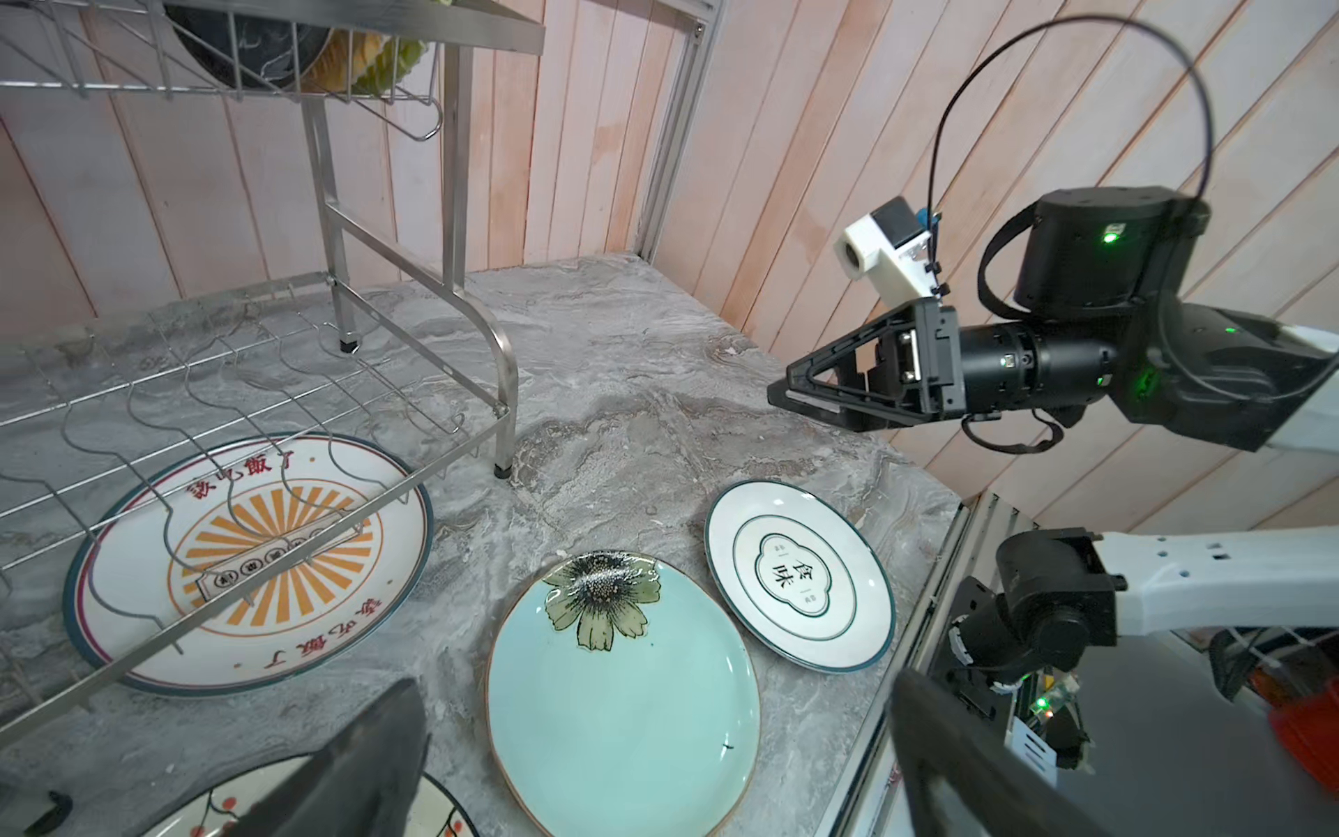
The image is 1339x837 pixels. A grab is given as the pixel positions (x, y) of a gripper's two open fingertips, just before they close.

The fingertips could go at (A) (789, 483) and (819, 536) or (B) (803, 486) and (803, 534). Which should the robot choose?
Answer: B

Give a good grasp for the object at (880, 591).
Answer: [[817, 644], [827, 692]]

